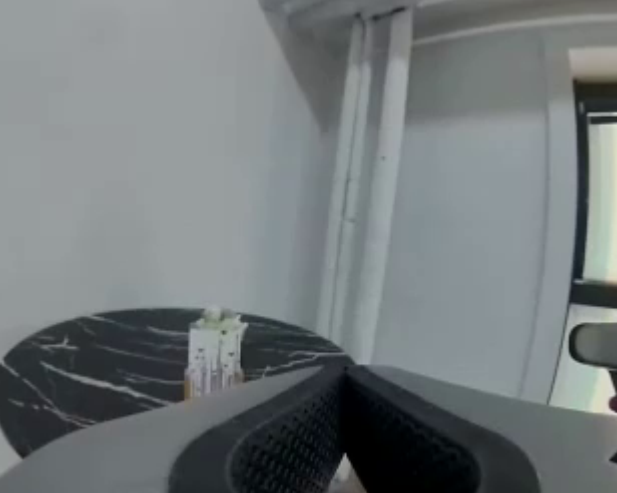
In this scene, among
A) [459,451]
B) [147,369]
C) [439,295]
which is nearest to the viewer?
[459,451]

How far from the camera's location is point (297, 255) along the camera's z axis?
1442 mm

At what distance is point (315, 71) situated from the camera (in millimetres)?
1363

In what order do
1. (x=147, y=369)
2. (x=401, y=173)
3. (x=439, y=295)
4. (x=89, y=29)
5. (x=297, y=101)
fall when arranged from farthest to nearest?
(x=297, y=101) → (x=401, y=173) → (x=439, y=295) → (x=89, y=29) → (x=147, y=369)

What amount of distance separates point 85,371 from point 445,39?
161.6 cm

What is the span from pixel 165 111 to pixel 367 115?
0.73 metres

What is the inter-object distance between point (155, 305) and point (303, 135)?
95.8 cm

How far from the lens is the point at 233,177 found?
1133 millimetres

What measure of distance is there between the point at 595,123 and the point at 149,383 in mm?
1715

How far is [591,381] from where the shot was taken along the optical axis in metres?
0.91

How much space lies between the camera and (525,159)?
87.0 cm

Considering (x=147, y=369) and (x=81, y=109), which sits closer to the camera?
(x=147, y=369)

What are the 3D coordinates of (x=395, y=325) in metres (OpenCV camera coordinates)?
(0.343, 0.321, 1.169)

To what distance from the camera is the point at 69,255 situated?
2.456 feet

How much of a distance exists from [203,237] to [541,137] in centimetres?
125.2

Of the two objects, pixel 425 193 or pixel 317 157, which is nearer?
pixel 425 193

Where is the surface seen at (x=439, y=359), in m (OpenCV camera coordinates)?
(0.485, 0.435, 1.056)

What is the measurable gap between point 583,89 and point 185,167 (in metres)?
1.61

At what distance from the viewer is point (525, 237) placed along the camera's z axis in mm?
879

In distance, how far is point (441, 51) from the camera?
41.66 inches

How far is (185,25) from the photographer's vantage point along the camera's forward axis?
867 millimetres

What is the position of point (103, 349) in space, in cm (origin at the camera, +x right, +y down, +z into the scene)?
(-47.0, 24.2, 62.3)

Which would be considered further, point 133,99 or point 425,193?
point 425,193
